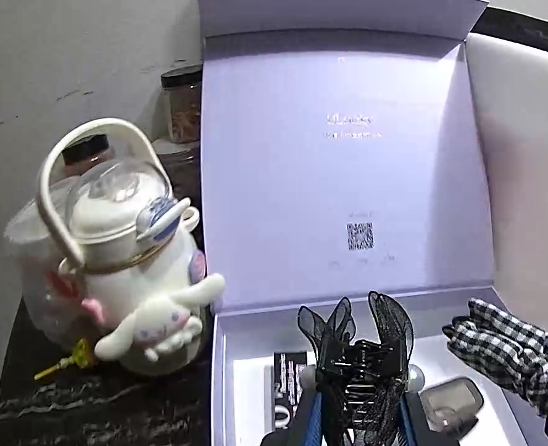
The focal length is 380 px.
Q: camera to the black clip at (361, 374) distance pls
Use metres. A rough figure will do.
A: about 0.11 m
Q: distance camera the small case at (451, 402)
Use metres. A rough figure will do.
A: about 0.20 m
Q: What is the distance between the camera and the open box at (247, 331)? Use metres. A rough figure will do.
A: about 0.27 m
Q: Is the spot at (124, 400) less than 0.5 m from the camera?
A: yes
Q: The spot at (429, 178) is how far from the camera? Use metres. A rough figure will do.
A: about 0.27 m
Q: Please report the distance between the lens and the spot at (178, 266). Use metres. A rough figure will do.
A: about 0.25 m
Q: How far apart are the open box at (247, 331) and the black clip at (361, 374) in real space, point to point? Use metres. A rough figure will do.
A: about 0.17 m
